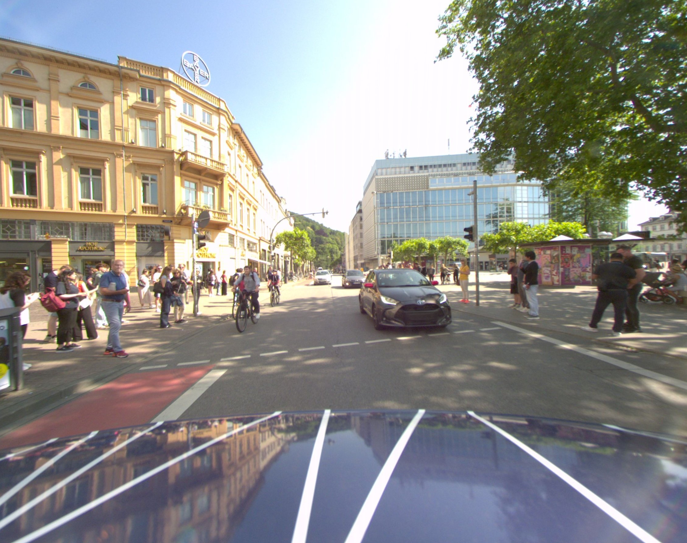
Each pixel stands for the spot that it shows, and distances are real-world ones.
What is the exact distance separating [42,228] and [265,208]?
25.8 meters

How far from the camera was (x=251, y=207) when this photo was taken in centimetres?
3293

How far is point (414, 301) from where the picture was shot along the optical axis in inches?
273

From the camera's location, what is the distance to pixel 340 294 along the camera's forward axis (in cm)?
1669

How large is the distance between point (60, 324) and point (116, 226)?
58.6 ft

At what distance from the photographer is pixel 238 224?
27886mm

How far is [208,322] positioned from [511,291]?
10109 mm

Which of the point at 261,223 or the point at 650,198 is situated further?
the point at 261,223

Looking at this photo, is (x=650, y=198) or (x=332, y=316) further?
(x=650, y=198)

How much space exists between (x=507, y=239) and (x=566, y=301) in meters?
11.1

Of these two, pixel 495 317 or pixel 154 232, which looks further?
pixel 154 232

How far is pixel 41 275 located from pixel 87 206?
17.2 feet

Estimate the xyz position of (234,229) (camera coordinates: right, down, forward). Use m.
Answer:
(-10.84, -4.12, 26.91)

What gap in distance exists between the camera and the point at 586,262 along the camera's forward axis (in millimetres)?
17872

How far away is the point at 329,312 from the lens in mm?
10616

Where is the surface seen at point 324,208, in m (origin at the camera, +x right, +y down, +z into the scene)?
(-1.67, -5.27, 23.37)

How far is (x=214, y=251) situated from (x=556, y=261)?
24758 mm

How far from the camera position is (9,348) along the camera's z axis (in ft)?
10.6

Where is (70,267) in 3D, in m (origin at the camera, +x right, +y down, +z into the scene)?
(-18.43, -0.28, 17.69)

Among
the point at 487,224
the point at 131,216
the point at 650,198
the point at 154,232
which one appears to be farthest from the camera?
the point at 487,224

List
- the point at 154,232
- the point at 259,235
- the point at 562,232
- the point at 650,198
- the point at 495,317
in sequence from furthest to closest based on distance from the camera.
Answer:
the point at 259,235
the point at 154,232
the point at 562,232
the point at 650,198
the point at 495,317

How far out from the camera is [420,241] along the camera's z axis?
4091cm

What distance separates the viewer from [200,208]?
21086 millimetres
